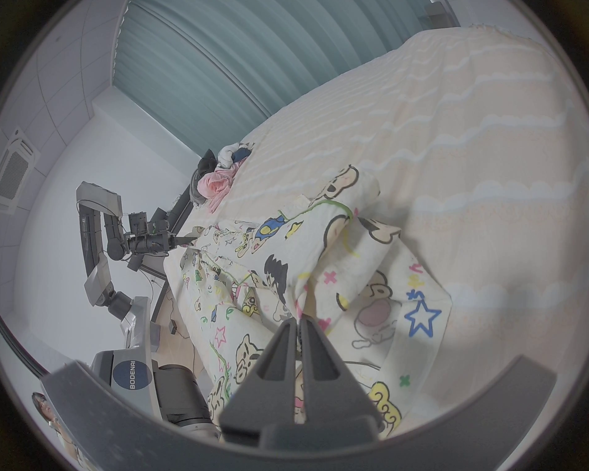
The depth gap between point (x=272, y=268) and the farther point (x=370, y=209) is 0.040 metres.
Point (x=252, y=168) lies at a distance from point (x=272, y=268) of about 0.534 metres.
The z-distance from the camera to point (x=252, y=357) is 0.116 metres.
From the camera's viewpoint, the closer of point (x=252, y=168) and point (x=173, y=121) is point (x=252, y=168).
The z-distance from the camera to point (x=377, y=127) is 0.210 metres.
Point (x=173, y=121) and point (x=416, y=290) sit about 3.008 metres from each other.
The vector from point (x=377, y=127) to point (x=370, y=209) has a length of 0.166 metres.
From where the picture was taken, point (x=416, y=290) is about 0.091 metres away.
